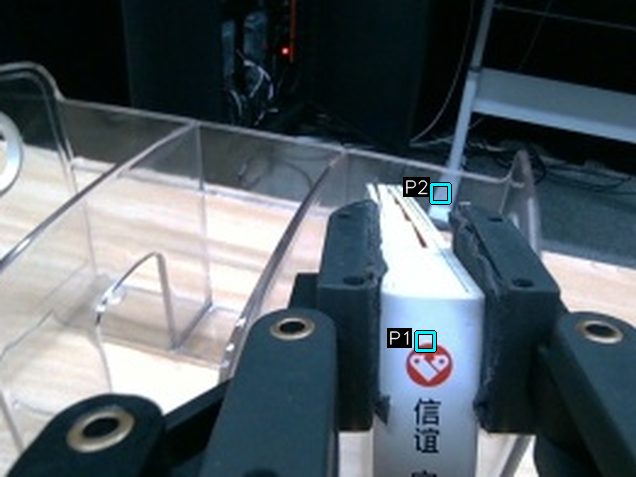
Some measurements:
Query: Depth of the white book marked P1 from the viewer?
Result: 0.082 meters
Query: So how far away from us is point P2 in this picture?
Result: 0.238 meters
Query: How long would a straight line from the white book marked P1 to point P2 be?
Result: 0.165 meters
